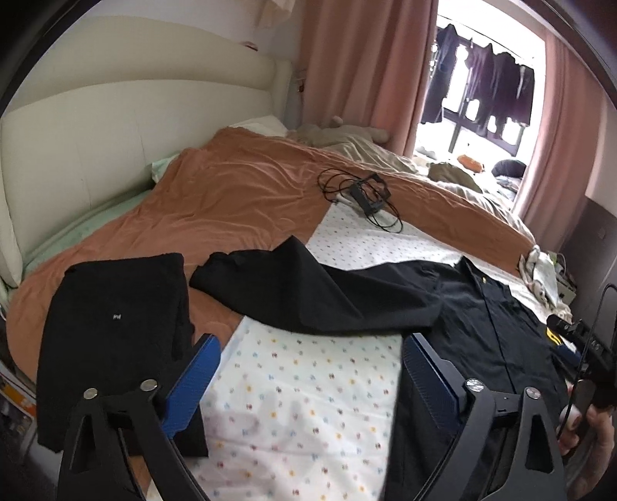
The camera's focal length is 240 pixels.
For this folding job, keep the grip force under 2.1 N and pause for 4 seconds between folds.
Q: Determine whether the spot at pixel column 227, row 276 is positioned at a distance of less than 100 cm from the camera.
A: Yes
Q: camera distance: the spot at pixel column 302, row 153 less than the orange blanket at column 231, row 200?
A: No
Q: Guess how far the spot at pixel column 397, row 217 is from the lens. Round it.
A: 74 cm
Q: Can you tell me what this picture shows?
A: Two black gripper arms reach over a bed with a rust-coloured cover and a patterned white sheet, where dark clothes and a tangled black cable lie, with more clothes hanging by a bright window behind.
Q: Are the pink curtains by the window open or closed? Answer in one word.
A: Open
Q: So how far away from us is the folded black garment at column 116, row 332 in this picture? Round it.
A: 22 cm
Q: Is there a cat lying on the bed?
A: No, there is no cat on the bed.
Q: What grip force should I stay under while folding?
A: The grip force should stay under 2.1 N.
